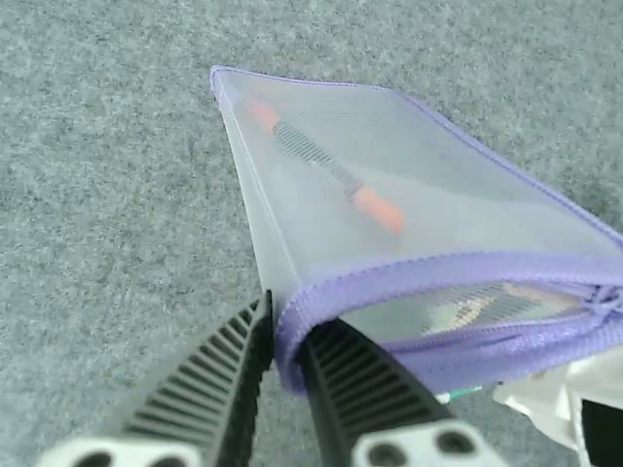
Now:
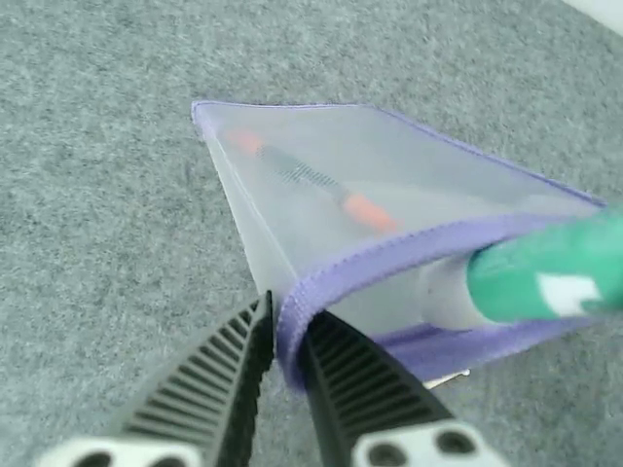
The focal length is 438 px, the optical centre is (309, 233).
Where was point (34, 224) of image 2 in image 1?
[35, 200]
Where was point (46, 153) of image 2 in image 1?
[45, 127]
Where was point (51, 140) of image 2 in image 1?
[50, 114]
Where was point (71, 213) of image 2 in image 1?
[72, 189]
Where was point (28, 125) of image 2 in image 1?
[26, 98]
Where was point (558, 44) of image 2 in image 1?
[578, 12]
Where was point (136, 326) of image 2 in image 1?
[141, 304]
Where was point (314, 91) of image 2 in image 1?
[322, 62]
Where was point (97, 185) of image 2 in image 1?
[99, 160]
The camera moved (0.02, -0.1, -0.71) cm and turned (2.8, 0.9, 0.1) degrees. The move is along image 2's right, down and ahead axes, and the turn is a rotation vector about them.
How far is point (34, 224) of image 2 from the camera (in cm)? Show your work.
In image 1: (35, 200)
Lens distortion: small
Corrected for the turn = (35, 200) rotated by (-2.8, -0.9, -0.1) degrees = (26, 222)
Disparity in x = 26 - 34 = -8 px, too small to triangulate
Depth ~ 25.0 cm
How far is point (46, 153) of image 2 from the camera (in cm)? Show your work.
In image 1: (45, 127)
Lens distortion: small
Corrected for the turn = (45, 127) rotated by (-2.8, -0.9, -0.1) degrees = (38, 149)
Disparity in x = 38 - 46 = -8 px, too small to triangulate
Depth ~ 25.8 cm
